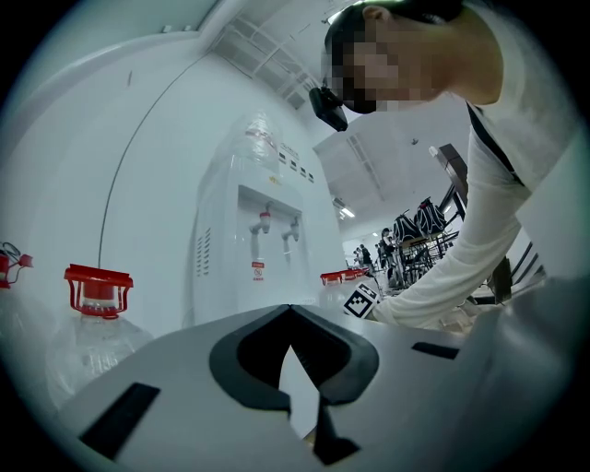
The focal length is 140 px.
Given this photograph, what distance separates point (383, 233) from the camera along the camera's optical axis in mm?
3910

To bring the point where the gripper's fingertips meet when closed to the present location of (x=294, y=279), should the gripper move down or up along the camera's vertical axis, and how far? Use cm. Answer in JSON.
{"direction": "down", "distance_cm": 7.6}

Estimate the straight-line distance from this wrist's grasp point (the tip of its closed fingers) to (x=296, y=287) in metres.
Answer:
0.298

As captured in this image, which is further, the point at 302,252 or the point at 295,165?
the point at 295,165

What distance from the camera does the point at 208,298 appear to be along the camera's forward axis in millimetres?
272

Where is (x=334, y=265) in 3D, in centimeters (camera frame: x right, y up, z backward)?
(35.6, -26.2, -119.4)

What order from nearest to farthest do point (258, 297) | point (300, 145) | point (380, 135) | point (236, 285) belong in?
point (236, 285) → point (258, 297) → point (300, 145) → point (380, 135)

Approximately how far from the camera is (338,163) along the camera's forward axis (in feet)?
11.918

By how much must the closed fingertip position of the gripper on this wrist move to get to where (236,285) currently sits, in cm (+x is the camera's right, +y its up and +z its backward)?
(-12.5, -4.8, -15.3)

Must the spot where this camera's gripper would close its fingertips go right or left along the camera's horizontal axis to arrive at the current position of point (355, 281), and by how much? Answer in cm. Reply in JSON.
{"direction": "right", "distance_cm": 40.6}

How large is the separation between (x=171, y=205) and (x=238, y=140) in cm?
35.5

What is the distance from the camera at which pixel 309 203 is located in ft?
3.910

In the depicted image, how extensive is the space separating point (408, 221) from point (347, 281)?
1699mm

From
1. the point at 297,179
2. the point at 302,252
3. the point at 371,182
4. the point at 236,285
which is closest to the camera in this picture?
the point at 236,285

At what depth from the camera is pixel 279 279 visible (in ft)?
1.173

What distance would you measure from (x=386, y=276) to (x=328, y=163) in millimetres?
3259

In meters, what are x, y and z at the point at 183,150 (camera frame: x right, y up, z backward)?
(-0.501, 0.387, -0.476)

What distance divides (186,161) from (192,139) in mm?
157

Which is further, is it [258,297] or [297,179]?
[297,179]

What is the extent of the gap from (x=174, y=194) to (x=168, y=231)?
149 mm

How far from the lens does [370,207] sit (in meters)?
5.854

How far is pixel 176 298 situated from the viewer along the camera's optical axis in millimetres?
342

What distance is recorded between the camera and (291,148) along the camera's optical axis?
1290mm

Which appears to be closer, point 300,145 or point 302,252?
point 302,252

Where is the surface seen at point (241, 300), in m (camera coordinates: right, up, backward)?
(-0.108, -0.134, -0.259)

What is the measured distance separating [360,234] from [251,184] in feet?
21.281

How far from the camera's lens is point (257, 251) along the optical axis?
334 millimetres
